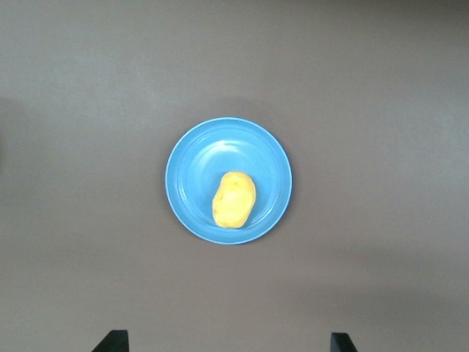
Operator: Should the gripper move down or up in the image if it needs to close in on the potato located at column 234, row 199?
Robot: up
Operator: Which lateral direction should the end effector move to line up with the plate located at column 222, row 145?
Robot: left
Operator: Starting from the potato located at column 234, row 199, which way in the image do you go to reach the plate located at column 222, row 145: up or down?
Robot: up
